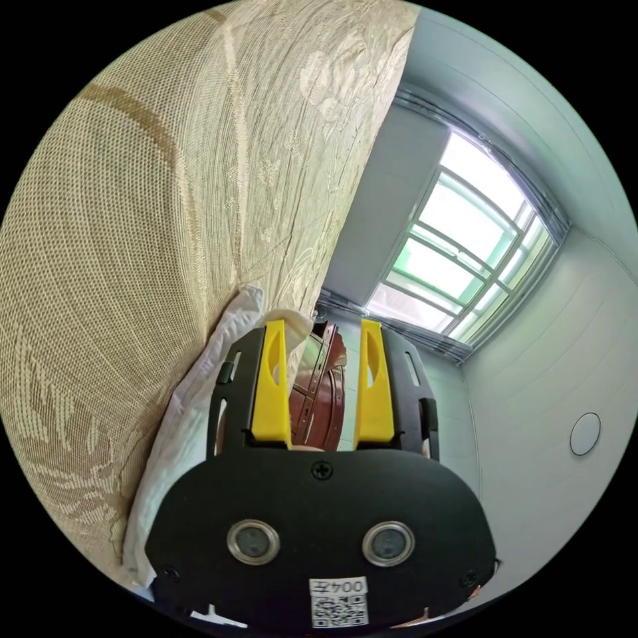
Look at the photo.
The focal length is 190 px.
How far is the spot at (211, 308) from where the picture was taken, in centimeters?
29.4 cm

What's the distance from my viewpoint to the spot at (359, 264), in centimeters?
419.3 cm

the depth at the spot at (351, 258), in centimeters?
411.0 cm

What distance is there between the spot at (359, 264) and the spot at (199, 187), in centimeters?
436.0 cm

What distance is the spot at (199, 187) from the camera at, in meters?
0.155 m

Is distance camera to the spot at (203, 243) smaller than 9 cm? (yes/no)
no

